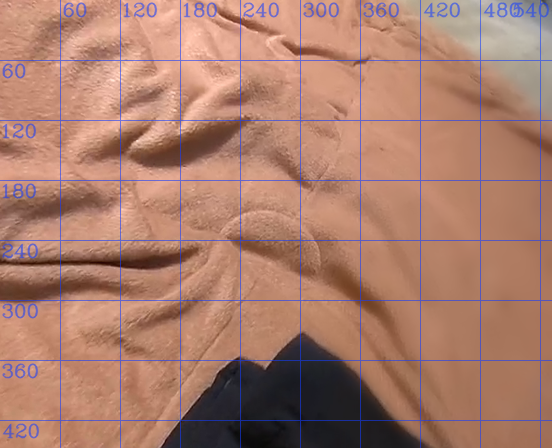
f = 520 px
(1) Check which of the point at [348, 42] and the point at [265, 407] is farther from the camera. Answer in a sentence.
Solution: Comparing the point at [348, 42] with the point at [265, 407], the object at greater depth is the point at [348, 42].
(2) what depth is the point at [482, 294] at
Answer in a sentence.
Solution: By my estimate, the point at [482, 294] is 0.282 m from the camera.
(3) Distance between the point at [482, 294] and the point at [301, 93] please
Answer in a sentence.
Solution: The point at [482, 294] and the point at [301, 93] are 0.156 m apart.
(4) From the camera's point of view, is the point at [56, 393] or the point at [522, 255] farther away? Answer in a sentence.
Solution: Of the point at [522, 255] and the point at [56, 393], the more remote from the camera is the point at [522, 255].
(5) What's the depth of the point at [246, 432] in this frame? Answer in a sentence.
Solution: Looking through the camera, the point at [246, 432] is about 0.185 m away.
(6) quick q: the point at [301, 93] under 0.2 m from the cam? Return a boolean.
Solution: false
